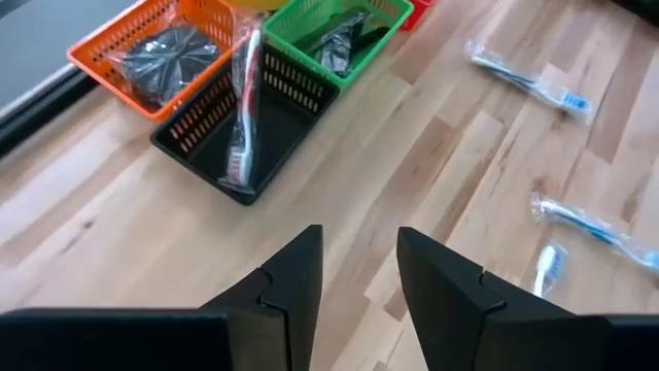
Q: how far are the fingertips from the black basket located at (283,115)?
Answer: 29.6cm
